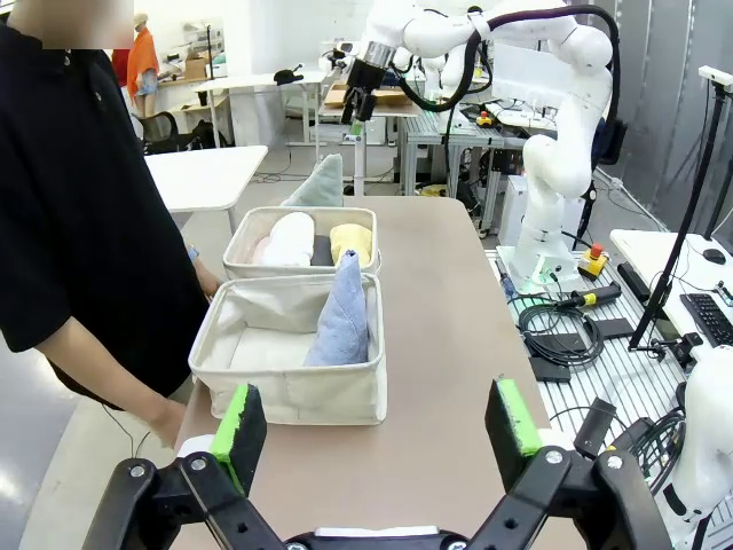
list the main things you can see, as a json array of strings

["fabric bins", "towels", "table", "person in a black shirt", "white robot arm", "gripper fingers", "black cables", "keyboard", "computer mouse"]

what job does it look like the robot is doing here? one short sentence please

it looks like it's sorting or moving rolled and folded towels between two fabric bins.

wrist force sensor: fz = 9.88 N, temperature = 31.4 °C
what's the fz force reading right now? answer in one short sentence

the fz force reading is 9.88 N.

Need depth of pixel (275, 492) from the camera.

51.7 cm

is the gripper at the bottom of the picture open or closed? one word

open

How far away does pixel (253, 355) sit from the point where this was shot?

71.3 cm

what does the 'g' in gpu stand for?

graphics

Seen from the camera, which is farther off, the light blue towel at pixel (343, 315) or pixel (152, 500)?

the light blue towel at pixel (343, 315)

